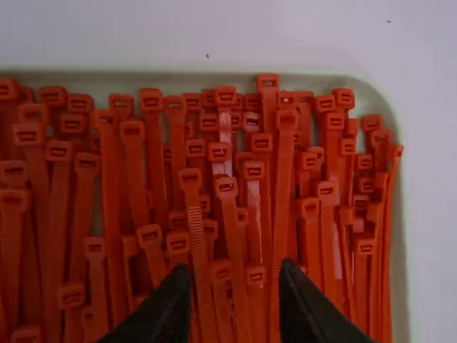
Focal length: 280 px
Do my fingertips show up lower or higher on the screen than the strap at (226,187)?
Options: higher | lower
lower
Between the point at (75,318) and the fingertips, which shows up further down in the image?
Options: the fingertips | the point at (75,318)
the point at (75,318)
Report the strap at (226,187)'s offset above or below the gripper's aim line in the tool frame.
up 1.6 cm
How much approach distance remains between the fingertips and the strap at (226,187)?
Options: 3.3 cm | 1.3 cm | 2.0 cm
3.3 cm
